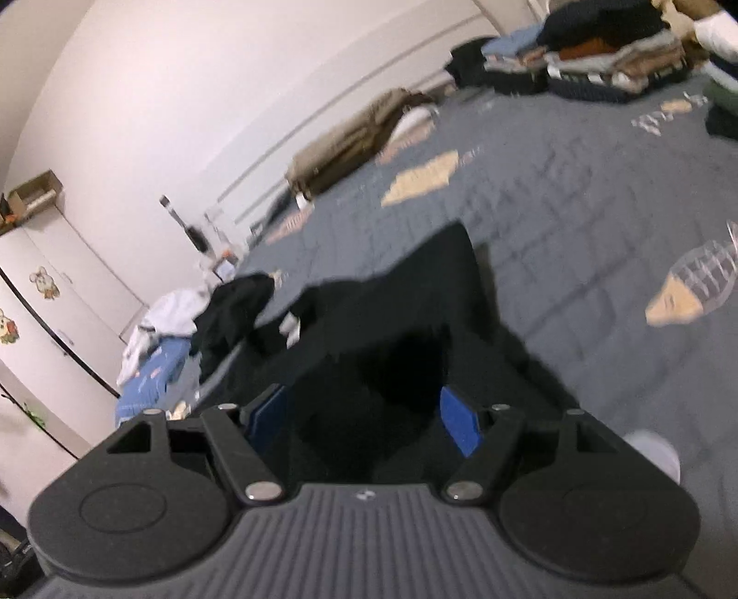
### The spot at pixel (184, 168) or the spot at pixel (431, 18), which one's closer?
The spot at pixel (431, 18).

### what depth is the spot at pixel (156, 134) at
1.53 m.

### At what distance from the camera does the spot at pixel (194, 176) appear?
1.70 m.

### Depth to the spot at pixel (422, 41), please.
1.26 m.

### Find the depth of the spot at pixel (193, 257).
2.00 m.

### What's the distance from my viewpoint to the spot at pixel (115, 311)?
1.94 m.

